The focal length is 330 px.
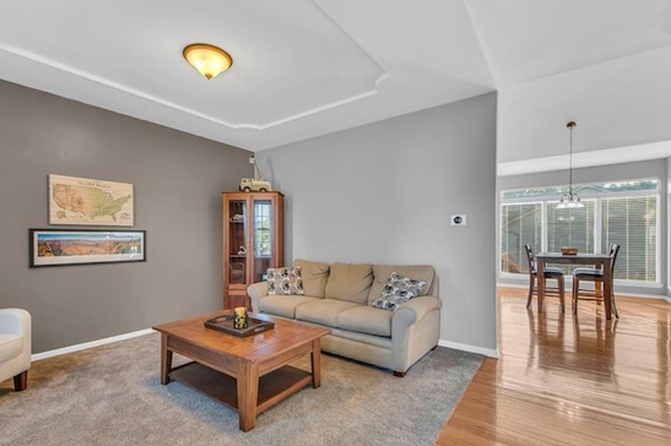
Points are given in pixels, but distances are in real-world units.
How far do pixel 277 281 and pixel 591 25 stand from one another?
3531 millimetres

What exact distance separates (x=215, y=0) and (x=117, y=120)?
2291mm

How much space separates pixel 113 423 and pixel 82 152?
2698 millimetres

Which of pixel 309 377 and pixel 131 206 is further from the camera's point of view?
pixel 131 206

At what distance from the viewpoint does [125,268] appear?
3552 mm

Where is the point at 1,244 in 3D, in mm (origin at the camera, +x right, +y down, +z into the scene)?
(-2977, 192, 2738)

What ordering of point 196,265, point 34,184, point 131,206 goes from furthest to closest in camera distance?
point 196,265 → point 131,206 → point 34,184

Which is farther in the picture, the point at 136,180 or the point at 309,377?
the point at 136,180

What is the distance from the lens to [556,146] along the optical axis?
527cm

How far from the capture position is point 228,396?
213cm

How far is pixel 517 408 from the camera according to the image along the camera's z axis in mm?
2233

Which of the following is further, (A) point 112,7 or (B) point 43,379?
(B) point 43,379

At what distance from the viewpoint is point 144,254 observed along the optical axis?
146 inches

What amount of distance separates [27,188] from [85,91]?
1.06m

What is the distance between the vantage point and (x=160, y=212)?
3893 mm

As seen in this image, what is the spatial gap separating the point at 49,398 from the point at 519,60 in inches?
173

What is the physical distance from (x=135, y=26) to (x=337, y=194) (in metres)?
2.69

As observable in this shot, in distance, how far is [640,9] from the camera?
221cm

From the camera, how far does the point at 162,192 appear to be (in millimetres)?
3931

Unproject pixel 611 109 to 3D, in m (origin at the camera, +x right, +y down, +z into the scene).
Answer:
(3.29, -1.35, 4.14)

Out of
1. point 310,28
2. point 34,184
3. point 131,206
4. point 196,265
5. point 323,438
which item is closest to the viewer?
point 323,438

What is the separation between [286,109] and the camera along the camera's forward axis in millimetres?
3752

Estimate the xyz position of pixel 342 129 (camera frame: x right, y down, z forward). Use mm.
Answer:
(80, -1205, 4268)
